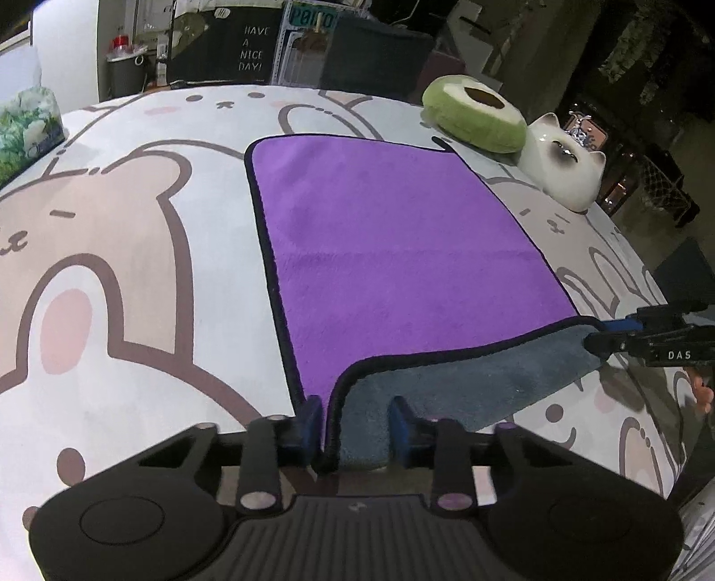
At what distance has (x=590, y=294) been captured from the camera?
333mm

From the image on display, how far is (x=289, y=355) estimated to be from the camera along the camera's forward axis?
0.184 meters

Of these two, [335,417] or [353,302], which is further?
[353,302]

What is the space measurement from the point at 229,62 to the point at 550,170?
183.9 cm

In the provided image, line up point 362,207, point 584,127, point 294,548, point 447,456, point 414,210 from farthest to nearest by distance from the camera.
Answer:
point 584,127 → point 414,210 → point 362,207 → point 447,456 → point 294,548

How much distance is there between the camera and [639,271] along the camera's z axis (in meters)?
0.451

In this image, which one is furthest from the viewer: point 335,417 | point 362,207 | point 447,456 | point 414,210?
point 414,210

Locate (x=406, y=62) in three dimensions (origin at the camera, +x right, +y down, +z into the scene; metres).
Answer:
(0.179, -0.942, 0.907)

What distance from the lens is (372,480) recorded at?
0.163 metres

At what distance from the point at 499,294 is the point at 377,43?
3.486 feet

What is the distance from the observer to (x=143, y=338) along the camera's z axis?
6.55 inches

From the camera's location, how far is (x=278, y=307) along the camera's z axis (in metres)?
0.198

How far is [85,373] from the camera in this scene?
14.3 cm

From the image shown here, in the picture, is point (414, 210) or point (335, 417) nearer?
point (335, 417)

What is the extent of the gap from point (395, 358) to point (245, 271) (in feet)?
0.373

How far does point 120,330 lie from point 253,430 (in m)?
0.135

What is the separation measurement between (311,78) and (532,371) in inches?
80.02

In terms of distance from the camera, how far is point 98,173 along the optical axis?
0.223 metres

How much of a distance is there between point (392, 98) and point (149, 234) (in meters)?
1.188

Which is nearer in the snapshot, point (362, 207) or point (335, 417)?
point (335, 417)

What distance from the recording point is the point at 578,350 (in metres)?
0.244

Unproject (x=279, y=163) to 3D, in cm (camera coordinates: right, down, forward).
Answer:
(-7.1, -15.2, 27.9)

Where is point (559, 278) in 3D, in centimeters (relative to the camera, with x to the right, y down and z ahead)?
(22.9, -5.4, 32.5)
